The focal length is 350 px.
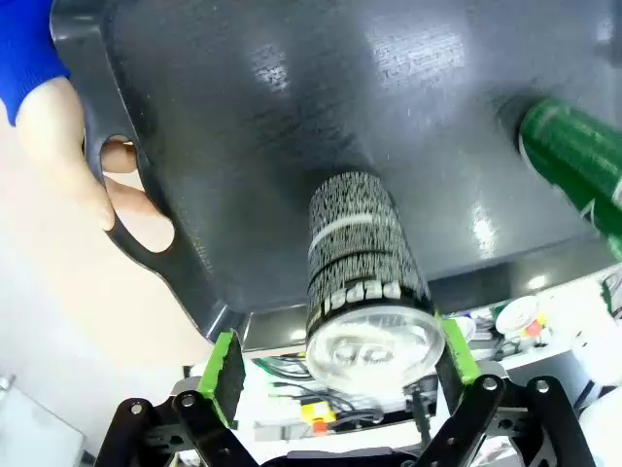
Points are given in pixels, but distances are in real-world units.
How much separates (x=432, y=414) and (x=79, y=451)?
474.9 cm

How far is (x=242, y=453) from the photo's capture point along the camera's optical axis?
0.076 meters

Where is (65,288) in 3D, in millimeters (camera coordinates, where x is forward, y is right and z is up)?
(490, -412, -85)

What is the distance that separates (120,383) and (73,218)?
7.898 feet

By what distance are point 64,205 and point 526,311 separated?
0.575 meters

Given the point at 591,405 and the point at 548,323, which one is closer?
the point at 591,405

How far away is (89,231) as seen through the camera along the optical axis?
1.391 feet

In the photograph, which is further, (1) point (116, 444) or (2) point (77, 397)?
(2) point (77, 397)

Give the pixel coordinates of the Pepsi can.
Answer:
(369,282)

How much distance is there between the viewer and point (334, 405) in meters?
0.862

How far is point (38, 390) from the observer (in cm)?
255.1

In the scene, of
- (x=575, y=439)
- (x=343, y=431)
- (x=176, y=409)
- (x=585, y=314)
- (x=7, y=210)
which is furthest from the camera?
(x=343, y=431)

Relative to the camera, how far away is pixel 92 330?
546 millimetres

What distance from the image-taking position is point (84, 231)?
1.392ft

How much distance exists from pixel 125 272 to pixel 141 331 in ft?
0.426

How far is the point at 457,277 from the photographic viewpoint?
0.284 metres

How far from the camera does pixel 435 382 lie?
2.662 ft

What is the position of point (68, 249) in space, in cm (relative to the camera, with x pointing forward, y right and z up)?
(44.4, -36.4, -1.7)
